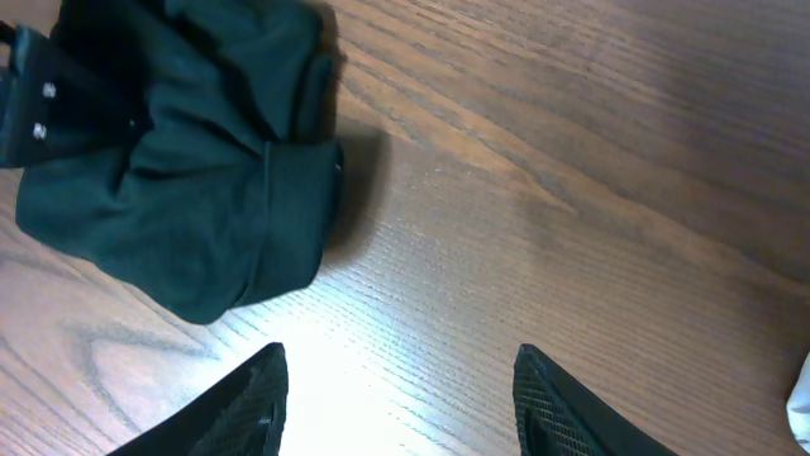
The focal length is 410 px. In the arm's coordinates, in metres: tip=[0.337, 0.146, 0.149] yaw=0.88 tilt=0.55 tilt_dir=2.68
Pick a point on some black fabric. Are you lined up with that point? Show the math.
Black fabric: pixel (195, 208)
Going straight down, the gripper lands at: (437, 310)
Gap right in the image ≈ -0.143 m
Gap up in the image ≈ 0.060 m
Image right, in the arm's axes = (cos(yaw), sin(yaw)) = (cos(0.88), sin(0.88)) = (0.637, 0.771)
Image up, in the arm's axes = (-sin(yaw), cos(yaw)) = (-0.771, 0.637)
Move = gap right · image right + gap up · image up = -0.143 · (0.637, 0.771) + 0.060 · (-0.771, 0.637) = (-0.137, -0.072) m
Goal = tip + move = (0.337, 0.146) + (-0.137, -0.072) = (0.200, 0.074) m
Length of the move = √((-0.137)² + (-0.072)²) = 0.155 m
Lined up (within 0.02 m)? 0.155 ≥ 0.02, so no
